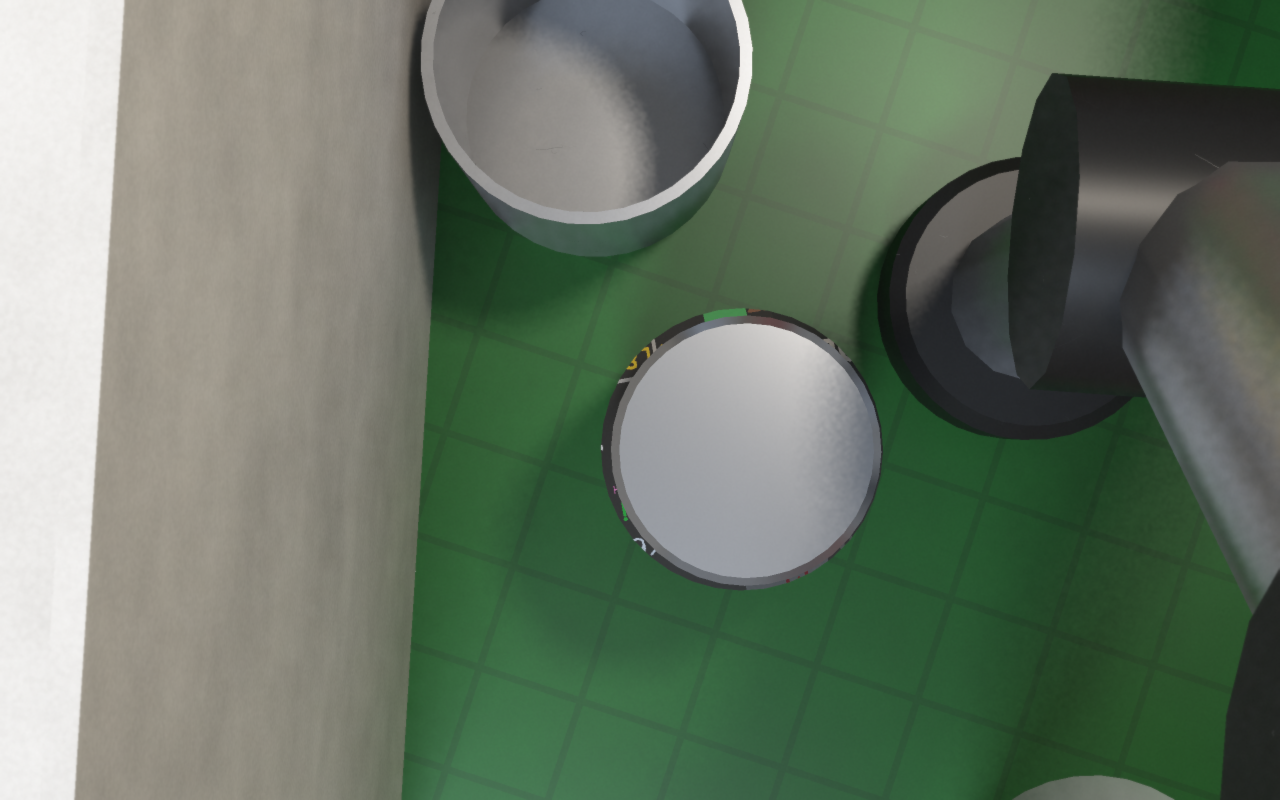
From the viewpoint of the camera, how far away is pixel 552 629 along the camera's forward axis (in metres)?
0.544

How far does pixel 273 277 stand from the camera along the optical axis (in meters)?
0.313

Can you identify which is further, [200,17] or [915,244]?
[915,244]

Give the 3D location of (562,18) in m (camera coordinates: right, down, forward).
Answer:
(-0.023, -0.112, 0.541)

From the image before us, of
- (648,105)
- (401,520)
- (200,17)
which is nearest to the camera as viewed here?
(200,17)

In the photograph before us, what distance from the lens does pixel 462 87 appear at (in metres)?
0.524

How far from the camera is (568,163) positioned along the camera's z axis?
0.541 meters

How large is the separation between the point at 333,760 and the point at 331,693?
18 millimetres

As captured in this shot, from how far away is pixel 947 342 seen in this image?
1.672 feet

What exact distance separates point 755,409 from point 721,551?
1.36 inches

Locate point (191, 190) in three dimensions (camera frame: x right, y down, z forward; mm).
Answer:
(-62, -29, 254)

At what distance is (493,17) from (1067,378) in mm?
240

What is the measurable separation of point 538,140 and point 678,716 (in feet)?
0.570

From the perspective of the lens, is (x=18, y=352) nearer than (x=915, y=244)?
Yes

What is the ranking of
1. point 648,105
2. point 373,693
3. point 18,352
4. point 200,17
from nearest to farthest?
point 18,352 < point 200,17 < point 373,693 < point 648,105

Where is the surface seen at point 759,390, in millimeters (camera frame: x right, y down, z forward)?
(28, -2, 439)

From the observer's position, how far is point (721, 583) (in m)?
0.440

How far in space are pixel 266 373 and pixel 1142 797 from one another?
0.309 meters

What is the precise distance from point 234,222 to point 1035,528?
32.4cm

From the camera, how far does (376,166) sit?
16.58 inches

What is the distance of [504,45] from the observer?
54.1 cm

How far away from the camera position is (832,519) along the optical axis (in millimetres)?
438
